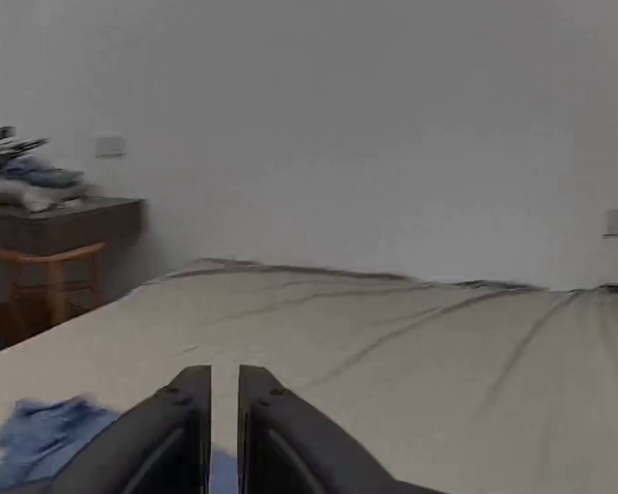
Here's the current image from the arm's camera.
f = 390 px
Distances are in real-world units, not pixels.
Compute the norm of the vector from pixel (181, 197) to pixel (231, 167). A rough figure will do. Reply in plain English.
Answer:
It's about 0.3 m.
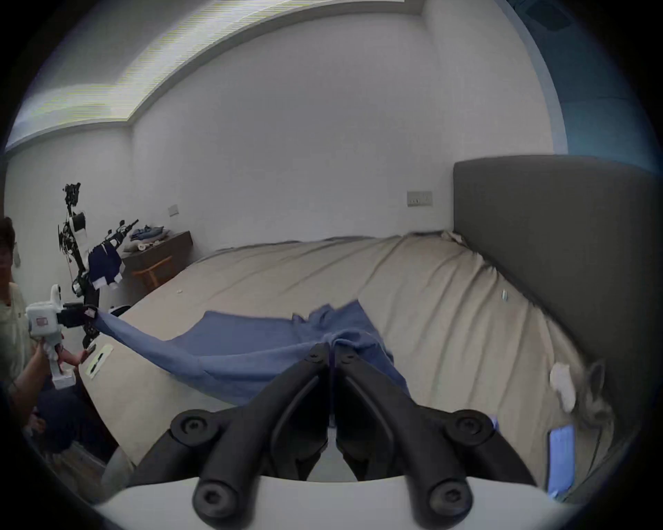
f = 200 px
Compute the norm of the vector from pixel (202, 175) to pixel (199, 308). A rough figure will do. Reply in plain English.
Answer:
It's about 1.3 m.
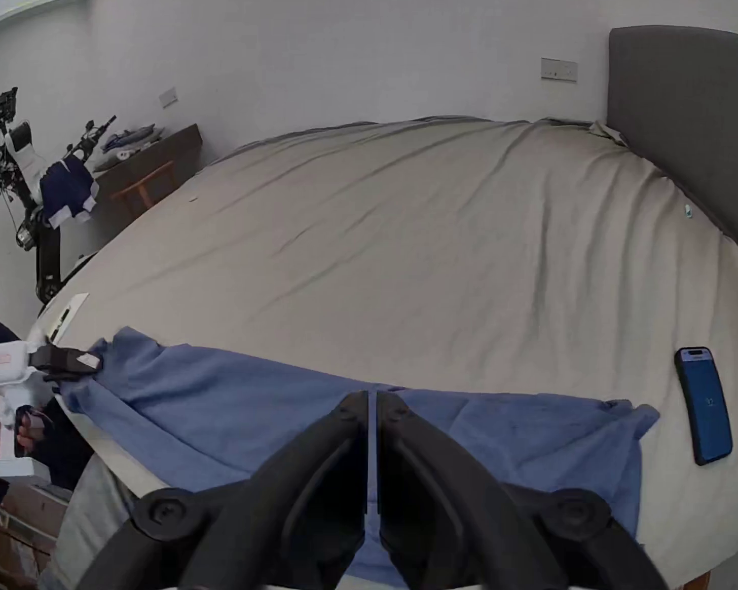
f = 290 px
Compute the norm of the vector from pixel (148, 351) to pixel (489, 124). A rough figure will do. Reply in plain English.
Answer:
It's about 1.3 m.
